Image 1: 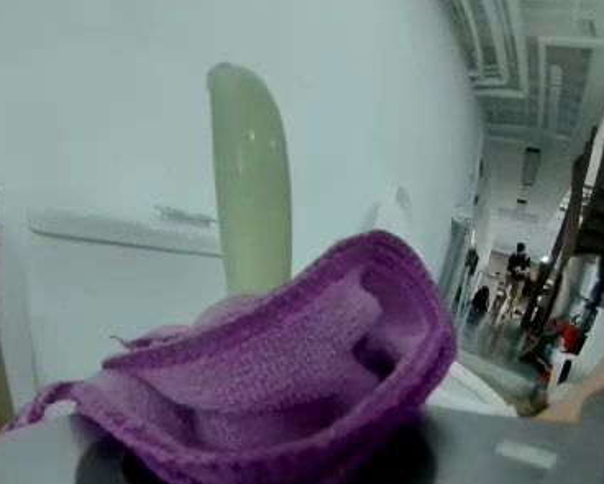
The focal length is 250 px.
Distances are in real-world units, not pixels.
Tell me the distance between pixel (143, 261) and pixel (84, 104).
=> ~0.334 m
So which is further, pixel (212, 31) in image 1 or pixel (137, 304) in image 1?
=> Pixel (212, 31) in image 1
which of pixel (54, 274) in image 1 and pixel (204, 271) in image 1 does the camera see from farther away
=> Pixel (204, 271) in image 1
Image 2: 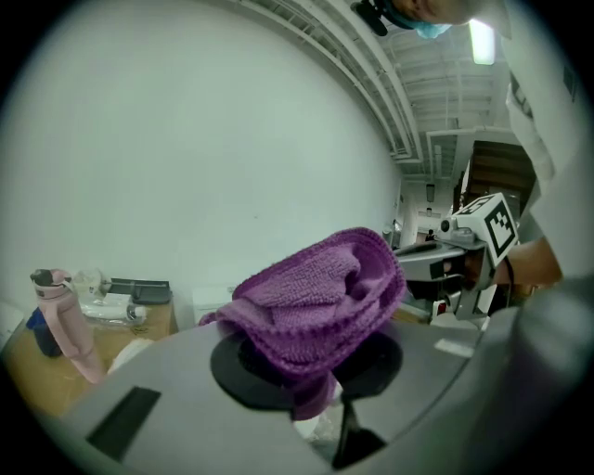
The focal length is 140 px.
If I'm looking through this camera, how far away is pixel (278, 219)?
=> ~0.851 m
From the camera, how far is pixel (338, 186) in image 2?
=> ~1.170 m
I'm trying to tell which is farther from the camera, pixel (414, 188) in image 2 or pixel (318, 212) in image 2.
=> Pixel (414, 188) in image 2
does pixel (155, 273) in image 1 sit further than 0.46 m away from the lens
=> No
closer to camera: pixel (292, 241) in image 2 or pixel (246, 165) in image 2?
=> Pixel (246, 165) in image 2
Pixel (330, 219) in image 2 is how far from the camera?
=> ~1.168 m
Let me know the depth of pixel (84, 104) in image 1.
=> ~0.295 m
